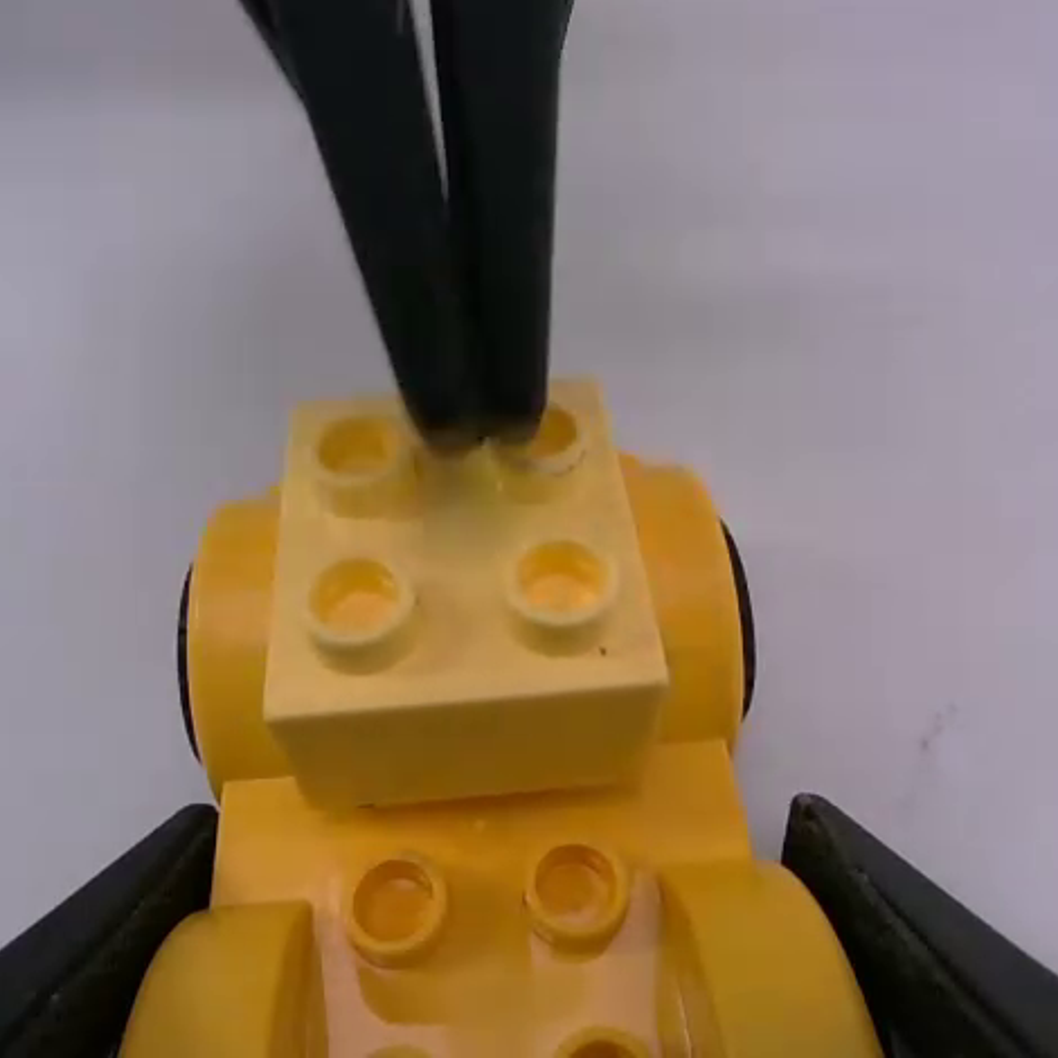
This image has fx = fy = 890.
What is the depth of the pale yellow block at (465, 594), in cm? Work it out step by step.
True size ~ 3.2 cm
Edges: (271, 611), (647, 579)
Size in pixels = sqrt((647 - 271)**2 + (611 - 579)**2) = 377 px
Distance = focal length * true size / size in pixels = 890 * 3.2 / 377 = 7.6 cm
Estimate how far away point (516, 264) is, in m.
0.063
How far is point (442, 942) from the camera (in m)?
0.077
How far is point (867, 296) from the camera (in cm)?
16.1
